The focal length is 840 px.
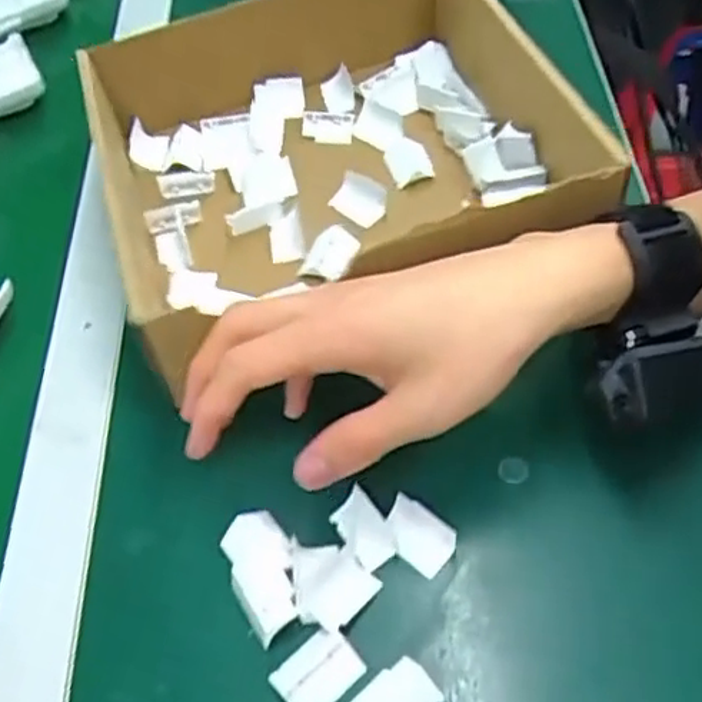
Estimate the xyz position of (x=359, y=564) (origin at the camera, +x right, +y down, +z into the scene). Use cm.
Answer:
(0.4, 9.3, 36.8)

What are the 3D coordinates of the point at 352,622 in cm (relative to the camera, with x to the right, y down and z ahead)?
(0.1, 11.3, 35.1)

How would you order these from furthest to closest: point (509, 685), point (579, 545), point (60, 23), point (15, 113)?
point (60, 23) > point (15, 113) > point (579, 545) > point (509, 685)

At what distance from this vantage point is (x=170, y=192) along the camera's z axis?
0.510 m

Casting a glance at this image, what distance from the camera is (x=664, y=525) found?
0.365m

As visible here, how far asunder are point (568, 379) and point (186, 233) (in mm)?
237

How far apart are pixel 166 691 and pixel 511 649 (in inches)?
5.63

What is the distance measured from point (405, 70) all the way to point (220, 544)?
320 mm

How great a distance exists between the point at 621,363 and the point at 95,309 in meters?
0.278

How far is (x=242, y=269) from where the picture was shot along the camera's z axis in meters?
0.478

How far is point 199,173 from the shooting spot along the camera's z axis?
0.514 metres

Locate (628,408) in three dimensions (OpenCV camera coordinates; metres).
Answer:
(0.113, 0.023, 0.347)

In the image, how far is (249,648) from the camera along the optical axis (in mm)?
354

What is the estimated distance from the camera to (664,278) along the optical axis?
1.159 ft

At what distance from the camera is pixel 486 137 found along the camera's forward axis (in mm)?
491

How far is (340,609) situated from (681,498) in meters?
0.155

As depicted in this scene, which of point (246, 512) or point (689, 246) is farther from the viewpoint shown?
point (246, 512)

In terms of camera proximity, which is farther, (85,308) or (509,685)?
(85,308)

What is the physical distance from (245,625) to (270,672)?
2.5 cm

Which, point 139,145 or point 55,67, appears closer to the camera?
point 139,145

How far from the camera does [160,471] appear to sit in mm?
398

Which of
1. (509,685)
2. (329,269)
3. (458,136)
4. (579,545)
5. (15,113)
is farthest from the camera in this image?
(15,113)

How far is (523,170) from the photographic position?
46.5 centimetres
